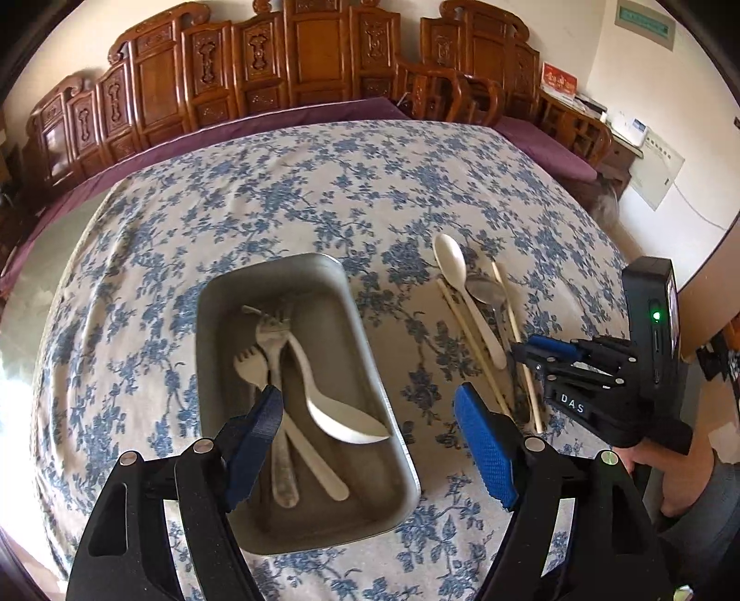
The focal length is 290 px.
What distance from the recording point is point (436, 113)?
0.73 metres

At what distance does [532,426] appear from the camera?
208 mm

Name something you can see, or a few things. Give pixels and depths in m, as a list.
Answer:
- white fork [252, 370]: 0.203 m
- grey metal tray [218, 296]: 0.216 m
- metal fork [273, 333]: 0.216 m
- white spoon [342, 423]: 0.165 m
- purple cushion [551, 153]: 0.802 m

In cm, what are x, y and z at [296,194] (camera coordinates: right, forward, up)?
(-10.2, 36.2, 16.8)

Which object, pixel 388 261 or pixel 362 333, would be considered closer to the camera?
pixel 362 333

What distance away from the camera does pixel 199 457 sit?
6.6 centimetres

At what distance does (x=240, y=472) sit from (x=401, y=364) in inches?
7.00

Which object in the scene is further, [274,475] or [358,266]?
[358,266]

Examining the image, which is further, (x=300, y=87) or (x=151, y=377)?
(x=300, y=87)

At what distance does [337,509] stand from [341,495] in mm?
13

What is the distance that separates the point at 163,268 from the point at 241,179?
0.652 feet

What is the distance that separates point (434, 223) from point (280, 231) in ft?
0.63

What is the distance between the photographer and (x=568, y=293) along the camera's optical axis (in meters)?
0.29

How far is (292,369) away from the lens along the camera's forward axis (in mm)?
227

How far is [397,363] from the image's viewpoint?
238 millimetres

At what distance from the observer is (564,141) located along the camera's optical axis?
3.122 feet

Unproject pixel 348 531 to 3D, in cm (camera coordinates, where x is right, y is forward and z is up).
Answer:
(-1.5, 15.9, -15.4)

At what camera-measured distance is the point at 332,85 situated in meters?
0.90
